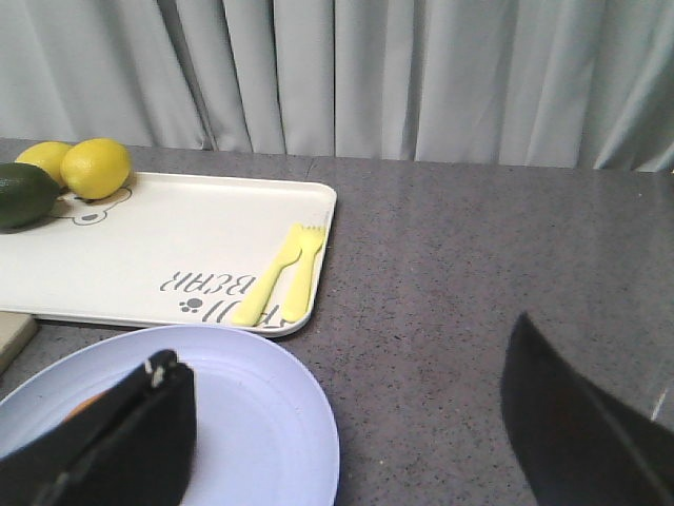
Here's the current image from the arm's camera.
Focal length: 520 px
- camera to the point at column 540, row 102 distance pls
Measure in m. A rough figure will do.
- 0.66 metres
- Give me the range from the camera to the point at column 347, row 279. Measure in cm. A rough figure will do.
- 49 centimetres
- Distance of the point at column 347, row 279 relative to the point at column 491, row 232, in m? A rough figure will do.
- 0.18 metres
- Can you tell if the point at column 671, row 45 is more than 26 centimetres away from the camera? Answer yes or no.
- Yes
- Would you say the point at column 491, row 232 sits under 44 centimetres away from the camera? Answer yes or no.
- No
